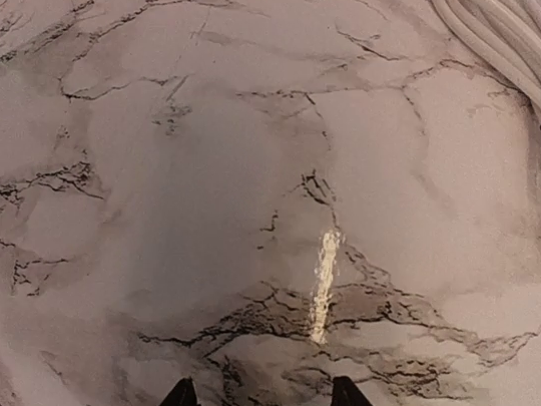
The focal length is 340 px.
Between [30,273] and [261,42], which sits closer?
[30,273]

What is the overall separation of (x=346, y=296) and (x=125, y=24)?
5.96 inches

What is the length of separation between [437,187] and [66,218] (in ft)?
0.469

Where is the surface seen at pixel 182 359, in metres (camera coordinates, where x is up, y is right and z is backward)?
(-0.053, -0.030, -0.104)

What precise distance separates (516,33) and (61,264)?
8.41 inches

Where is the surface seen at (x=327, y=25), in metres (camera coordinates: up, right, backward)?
(0.079, 0.025, -0.136)

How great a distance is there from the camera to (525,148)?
0.126 meters

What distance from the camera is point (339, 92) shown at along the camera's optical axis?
128 millimetres

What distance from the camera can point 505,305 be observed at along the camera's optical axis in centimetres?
10.9

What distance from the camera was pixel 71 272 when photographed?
109mm

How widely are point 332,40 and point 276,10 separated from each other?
1.17 inches

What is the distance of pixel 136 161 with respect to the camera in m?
0.119

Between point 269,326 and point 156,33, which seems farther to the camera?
point 156,33

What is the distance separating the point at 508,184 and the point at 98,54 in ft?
0.623

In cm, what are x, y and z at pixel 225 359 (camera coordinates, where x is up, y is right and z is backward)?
(-5.2, -1.5, -10.4)

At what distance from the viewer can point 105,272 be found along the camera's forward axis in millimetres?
110

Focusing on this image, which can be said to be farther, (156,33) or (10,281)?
(156,33)

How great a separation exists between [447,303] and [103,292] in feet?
0.411

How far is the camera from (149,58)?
0.427 feet

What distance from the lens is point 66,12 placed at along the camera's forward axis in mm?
139

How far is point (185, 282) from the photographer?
110 millimetres
